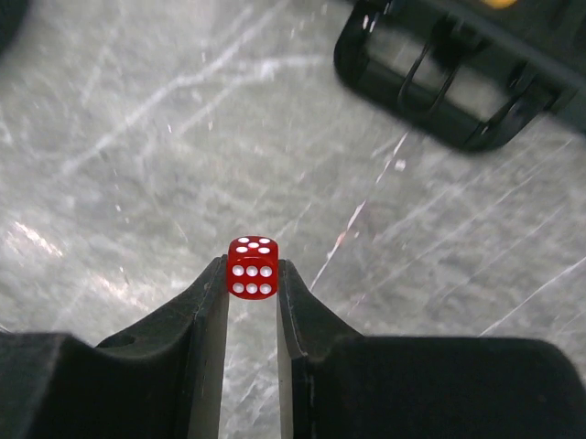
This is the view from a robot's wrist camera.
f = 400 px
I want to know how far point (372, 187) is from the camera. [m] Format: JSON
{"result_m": 0.298}

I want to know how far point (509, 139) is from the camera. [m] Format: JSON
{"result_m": 0.282}

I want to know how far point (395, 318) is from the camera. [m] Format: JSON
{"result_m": 0.301}

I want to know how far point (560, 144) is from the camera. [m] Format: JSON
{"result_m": 0.312}

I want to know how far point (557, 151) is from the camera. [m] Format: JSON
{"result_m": 0.311}

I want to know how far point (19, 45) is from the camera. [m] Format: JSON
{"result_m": 0.272}

